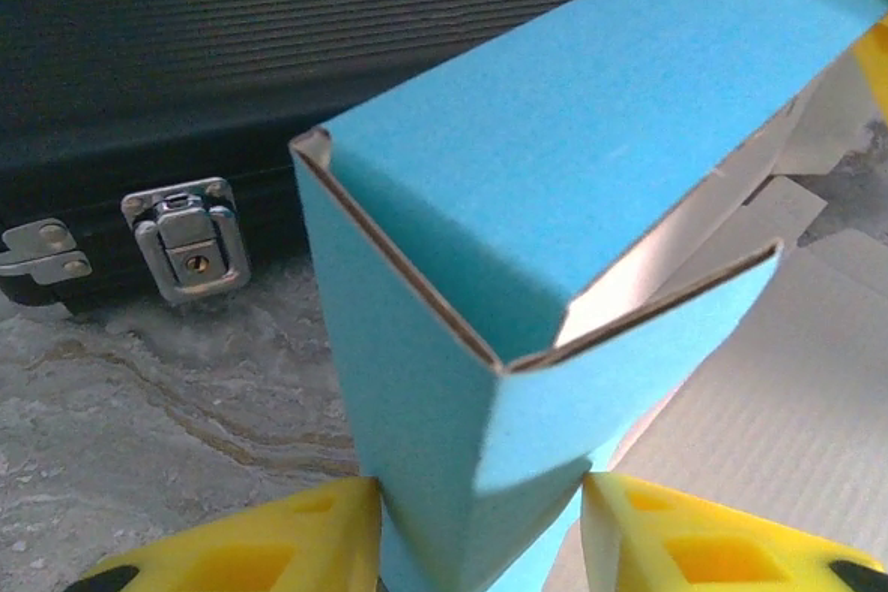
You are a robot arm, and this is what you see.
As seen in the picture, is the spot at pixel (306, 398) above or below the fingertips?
above
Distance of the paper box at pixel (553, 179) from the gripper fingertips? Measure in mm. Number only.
60
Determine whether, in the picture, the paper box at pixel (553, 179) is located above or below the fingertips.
above
